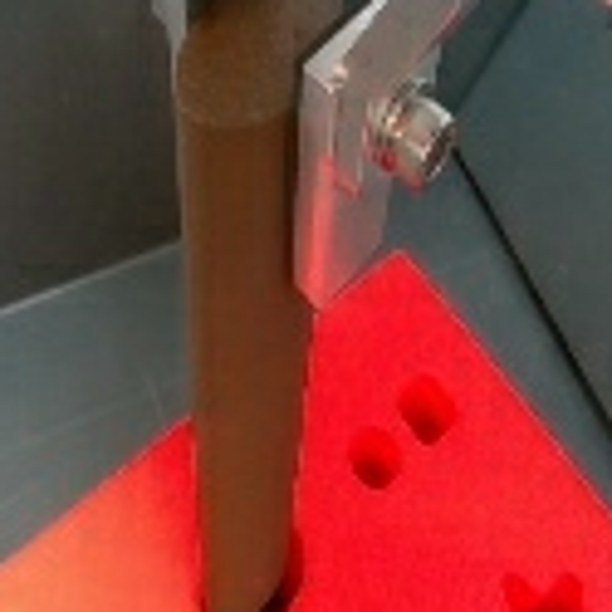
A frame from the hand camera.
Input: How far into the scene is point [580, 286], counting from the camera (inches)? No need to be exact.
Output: 14
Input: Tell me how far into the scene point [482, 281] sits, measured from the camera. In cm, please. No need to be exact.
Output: 37
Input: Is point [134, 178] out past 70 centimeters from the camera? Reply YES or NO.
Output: NO
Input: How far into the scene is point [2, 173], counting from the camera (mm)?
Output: 305
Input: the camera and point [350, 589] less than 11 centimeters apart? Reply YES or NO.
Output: NO
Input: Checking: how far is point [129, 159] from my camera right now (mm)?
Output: 329
